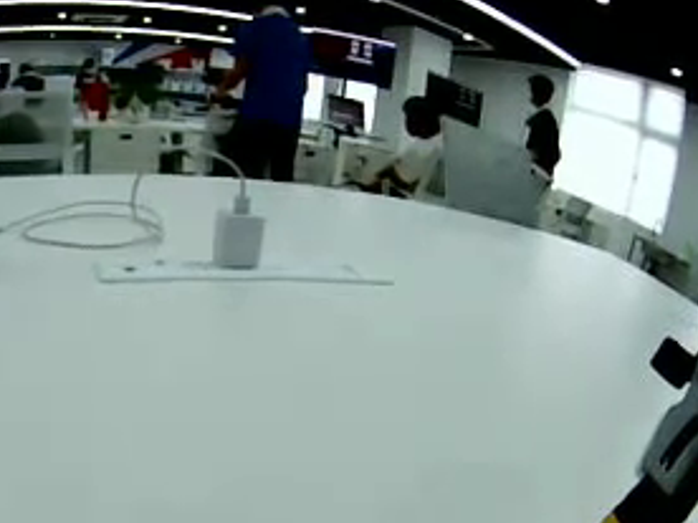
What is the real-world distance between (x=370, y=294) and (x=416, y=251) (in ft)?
0.874

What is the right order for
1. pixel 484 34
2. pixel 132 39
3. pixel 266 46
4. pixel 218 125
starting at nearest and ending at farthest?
pixel 266 46 < pixel 218 125 < pixel 132 39 < pixel 484 34

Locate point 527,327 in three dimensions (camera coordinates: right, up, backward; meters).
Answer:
(0.196, -0.059, -0.565)

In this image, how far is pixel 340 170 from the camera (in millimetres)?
4006

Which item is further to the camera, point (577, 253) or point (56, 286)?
point (577, 253)

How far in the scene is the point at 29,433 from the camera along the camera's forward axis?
0.212 meters

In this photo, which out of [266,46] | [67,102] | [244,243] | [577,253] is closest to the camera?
[244,243]

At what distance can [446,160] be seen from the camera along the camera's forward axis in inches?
63.74

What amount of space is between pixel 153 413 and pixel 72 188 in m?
0.659

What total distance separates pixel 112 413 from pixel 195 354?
0.283 ft

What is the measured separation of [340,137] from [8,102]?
2336mm

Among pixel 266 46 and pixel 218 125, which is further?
pixel 218 125

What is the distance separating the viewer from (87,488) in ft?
0.621

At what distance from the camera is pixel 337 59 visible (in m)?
3.964

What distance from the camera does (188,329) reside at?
14.15 inches

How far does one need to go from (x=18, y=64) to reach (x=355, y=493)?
6.341 m

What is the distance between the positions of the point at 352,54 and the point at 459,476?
4112 millimetres

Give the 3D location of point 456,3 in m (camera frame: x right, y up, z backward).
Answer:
(1.397, 2.951, -5.574)

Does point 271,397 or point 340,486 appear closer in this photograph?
point 340,486

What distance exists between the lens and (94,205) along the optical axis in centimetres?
67.4

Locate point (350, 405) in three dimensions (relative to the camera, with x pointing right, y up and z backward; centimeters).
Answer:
(0.2, -8.4, -31.1)

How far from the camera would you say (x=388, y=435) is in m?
0.289

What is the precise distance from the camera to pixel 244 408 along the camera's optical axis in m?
0.279
